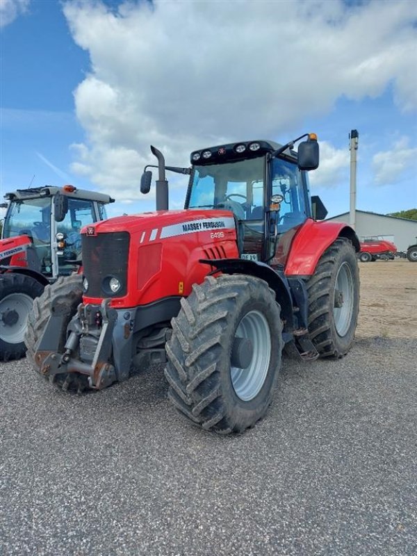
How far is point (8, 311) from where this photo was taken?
541 cm

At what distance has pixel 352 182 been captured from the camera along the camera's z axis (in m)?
28.3

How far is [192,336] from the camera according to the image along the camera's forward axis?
109 inches

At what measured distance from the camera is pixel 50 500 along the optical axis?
2264mm

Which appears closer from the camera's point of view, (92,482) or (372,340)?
(92,482)

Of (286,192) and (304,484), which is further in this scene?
(286,192)

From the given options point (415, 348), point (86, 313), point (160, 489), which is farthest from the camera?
point (415, 348)

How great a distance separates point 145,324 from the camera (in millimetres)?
3188

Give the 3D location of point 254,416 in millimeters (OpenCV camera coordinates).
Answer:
(348, 1043, 3086)

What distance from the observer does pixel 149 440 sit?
2.89m

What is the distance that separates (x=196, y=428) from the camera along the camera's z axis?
3.05 metres

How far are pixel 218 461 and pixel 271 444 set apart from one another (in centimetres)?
44

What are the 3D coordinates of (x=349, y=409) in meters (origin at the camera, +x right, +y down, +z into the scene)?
(1.19, 1.11, 3.45)

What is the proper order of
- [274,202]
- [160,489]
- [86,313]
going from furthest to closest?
1. [274,202]
2. [86,313]
3. [160,489]

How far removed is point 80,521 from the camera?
2.09 meters

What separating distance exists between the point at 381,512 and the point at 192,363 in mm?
1339

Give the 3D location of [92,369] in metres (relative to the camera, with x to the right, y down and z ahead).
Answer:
(-0.80, 0.63, 2.85)

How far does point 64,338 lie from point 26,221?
4.08m

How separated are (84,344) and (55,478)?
952mm

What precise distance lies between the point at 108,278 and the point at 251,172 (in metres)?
2.02

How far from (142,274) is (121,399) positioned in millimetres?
1234

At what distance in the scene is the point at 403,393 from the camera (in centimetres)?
382

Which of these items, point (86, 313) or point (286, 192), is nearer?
point (86, 313)
